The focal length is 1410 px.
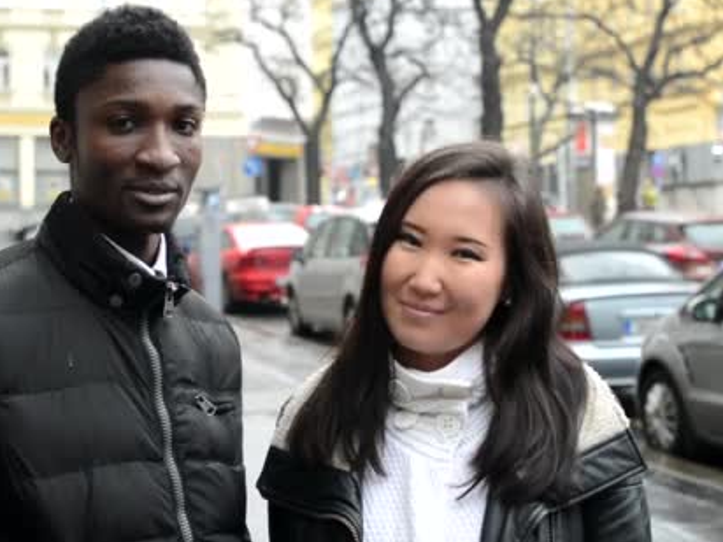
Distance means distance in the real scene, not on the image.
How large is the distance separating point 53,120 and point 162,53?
240mm

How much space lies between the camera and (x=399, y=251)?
241 cm

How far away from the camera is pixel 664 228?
2186 cm

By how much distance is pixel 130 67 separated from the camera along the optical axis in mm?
2245

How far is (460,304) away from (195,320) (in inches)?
18.8

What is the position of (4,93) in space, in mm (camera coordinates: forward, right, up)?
(63287, -16209, 8052)

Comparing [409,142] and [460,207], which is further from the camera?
[409,142]

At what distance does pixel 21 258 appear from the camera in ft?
7.42

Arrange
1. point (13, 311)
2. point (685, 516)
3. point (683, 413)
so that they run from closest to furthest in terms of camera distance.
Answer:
point (13, 311) < point (685, 516) < point (683, 413)

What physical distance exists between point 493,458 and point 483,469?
25mm

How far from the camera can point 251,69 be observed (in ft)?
218

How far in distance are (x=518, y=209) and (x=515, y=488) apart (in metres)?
0.48

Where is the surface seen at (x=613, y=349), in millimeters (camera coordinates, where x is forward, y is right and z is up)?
(11252, 1998, -627)

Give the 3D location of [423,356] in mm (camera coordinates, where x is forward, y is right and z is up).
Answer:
(2449, 108, -149)

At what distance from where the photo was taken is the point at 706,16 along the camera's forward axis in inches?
1980

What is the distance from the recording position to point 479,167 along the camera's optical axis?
2.42 meters

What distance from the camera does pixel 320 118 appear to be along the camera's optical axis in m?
45.0

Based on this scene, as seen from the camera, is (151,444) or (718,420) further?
(718,420)

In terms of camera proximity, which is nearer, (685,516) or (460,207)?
(460,207)

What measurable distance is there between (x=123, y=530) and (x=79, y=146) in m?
0.62

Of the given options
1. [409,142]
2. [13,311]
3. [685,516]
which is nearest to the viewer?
[13,311]

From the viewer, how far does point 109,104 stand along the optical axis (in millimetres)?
2227

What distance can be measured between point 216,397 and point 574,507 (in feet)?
2.06
